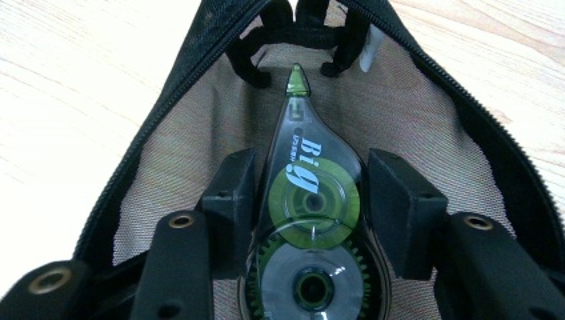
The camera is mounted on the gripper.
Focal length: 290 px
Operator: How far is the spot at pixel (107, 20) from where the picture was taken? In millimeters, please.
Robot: About 180 mm.
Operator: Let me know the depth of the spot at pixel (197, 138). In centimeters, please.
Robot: 15.5 cm or so.
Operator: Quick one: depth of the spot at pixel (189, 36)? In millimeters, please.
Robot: That's 99 mm.
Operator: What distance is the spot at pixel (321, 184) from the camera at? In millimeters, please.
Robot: I'd estimate 86 mm.
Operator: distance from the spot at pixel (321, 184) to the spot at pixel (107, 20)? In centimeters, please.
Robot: 18.0 cm or so.
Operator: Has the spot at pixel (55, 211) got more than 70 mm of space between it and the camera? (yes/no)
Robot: yes
